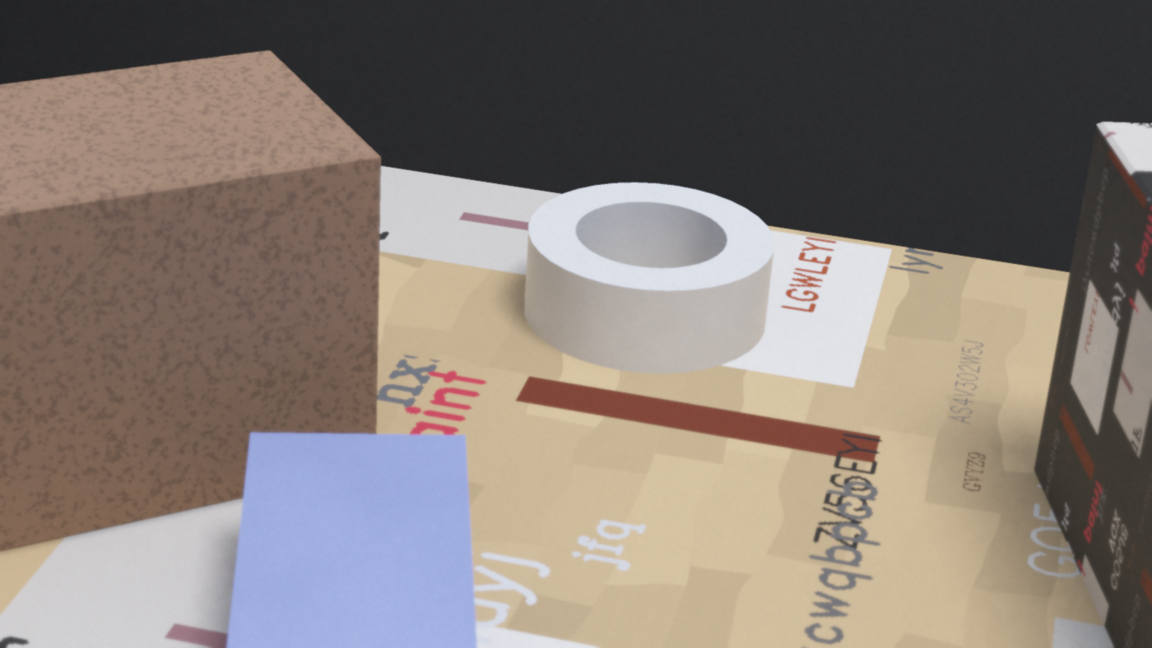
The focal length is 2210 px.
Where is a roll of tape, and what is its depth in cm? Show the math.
Position in the image: (646, 301)
Endpoints: (526, 271), (770, 284)
Size in the image = sqrt((770 - 526)^2 + (284 - 271)^2) = 244 px
Physical size ≈ 5.0 cm
Distance from the camera = focal length * physical size / size in the image = 2210 * 5.0 / 244 = 45.3 cm
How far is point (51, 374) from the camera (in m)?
0.369
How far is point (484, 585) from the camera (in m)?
0.381
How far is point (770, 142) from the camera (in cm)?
73.8
